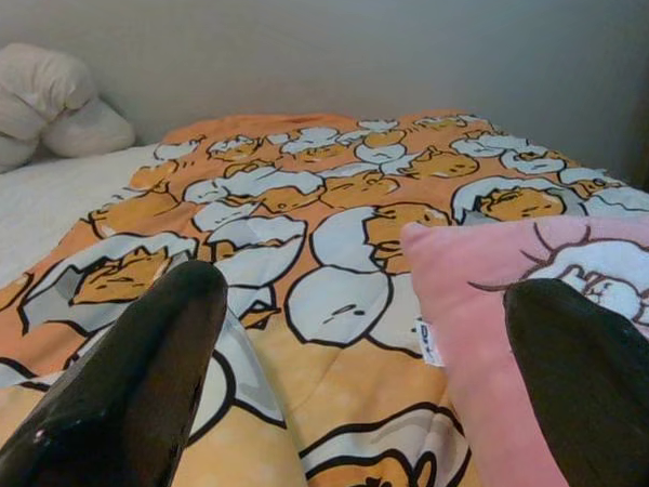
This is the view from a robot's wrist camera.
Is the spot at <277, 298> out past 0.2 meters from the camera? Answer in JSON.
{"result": true}
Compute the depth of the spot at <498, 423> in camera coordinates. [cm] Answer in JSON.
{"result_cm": 21.2}
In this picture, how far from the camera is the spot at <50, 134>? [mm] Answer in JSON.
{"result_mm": 1078}
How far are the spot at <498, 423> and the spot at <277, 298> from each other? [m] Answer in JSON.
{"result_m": 0.267}
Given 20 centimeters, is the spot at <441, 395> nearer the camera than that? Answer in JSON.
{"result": false}
